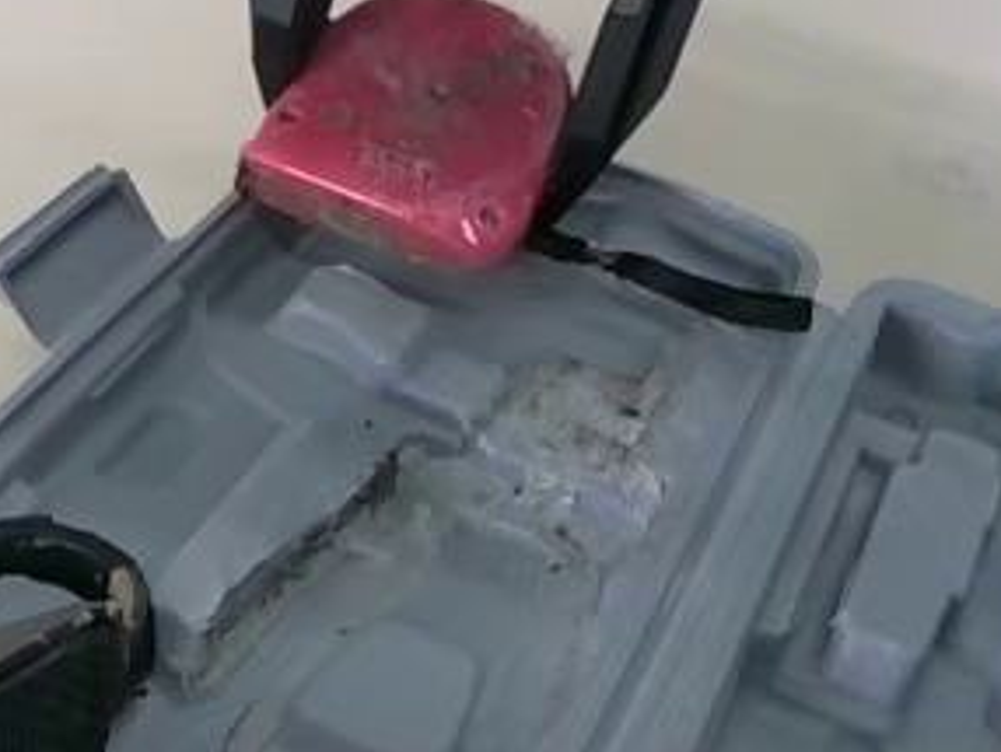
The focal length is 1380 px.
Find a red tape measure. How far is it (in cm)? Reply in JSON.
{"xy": [407, 127], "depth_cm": 27.8}
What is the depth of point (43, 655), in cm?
8.7
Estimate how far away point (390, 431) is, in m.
0.27
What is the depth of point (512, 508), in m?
0.26
